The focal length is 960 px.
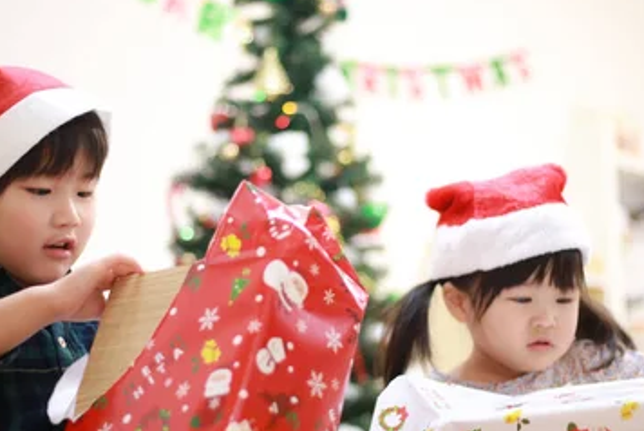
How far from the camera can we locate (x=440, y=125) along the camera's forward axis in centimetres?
315

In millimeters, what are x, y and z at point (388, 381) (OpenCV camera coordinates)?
(105, 263, 1511)

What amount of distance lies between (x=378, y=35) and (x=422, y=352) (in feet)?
5.63

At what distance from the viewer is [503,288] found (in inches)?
56.6

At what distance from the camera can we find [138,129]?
2.50m

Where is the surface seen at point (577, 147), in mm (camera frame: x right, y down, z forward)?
(881, -233, 3297)

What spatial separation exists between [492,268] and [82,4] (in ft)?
4.80

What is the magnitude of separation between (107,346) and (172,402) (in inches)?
5.1

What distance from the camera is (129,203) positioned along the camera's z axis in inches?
96.3

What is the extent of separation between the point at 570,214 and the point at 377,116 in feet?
5.20

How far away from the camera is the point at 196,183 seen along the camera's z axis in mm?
2076

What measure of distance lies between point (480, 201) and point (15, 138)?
2.35 ft

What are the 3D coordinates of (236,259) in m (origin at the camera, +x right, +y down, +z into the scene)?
(-0.08, 0.04, 0.86)

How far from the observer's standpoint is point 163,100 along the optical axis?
8.39ft

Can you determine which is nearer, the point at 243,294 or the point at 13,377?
the point at 243,294

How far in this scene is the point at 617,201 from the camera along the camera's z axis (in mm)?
3256

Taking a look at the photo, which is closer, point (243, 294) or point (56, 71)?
point (243, 294)

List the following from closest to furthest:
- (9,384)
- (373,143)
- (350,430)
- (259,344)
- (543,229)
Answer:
1. (259,344)
2. (9,384)
3. (543,229)
4. (350,430)
5. (373,143)

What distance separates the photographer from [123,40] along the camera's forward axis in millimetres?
2506

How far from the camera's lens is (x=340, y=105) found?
2.18m

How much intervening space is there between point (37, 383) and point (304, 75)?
1240 millimetres

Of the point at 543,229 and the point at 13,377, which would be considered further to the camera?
the point at 543,229

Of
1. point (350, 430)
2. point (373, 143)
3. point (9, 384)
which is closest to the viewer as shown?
point (9, 384)
